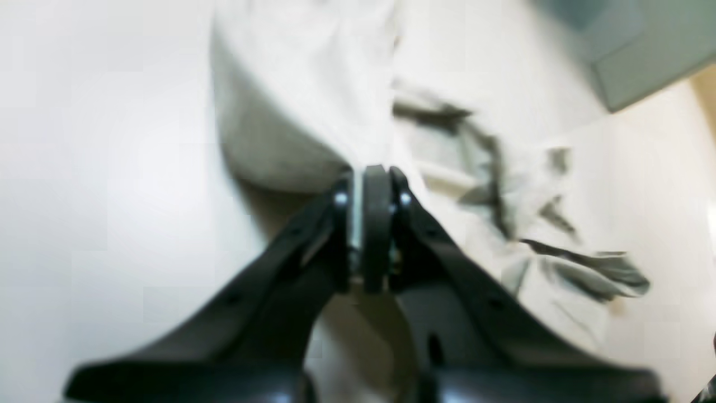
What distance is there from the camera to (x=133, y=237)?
16.0 centimetres

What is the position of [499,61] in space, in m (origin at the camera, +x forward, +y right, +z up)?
(0.385, 0.172, 0.182)

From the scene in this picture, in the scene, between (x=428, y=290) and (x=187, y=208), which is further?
(x=187, y=208)

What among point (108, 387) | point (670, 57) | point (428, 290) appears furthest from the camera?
point (670, 57)

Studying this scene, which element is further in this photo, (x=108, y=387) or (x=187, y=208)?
(x=187, y=208)

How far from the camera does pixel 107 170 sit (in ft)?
0.54

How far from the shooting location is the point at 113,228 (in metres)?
0.16

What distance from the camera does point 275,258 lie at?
7.5cm

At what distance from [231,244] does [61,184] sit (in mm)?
88

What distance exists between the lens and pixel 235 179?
7.56 inches

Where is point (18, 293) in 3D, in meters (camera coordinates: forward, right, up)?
(0.134, -0.157, -0.040)

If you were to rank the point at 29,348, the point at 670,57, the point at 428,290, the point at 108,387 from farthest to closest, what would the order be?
the point at 670,57
the point at 29,348
the point at 428,290
the point at 108,387

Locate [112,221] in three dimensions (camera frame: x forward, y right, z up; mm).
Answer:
(158, -132, -9)

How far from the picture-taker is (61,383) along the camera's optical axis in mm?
131

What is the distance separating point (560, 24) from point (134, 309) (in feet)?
2.26

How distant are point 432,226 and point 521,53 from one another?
43.9 cm

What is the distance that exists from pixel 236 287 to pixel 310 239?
2.4 cm

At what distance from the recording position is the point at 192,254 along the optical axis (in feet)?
0.55

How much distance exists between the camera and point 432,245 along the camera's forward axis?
0.08 m

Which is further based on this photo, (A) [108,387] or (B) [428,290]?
(B) [428,290]

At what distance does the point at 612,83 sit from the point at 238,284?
0.67m

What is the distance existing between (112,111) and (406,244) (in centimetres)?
18.6

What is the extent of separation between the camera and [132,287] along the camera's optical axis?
0.15 m
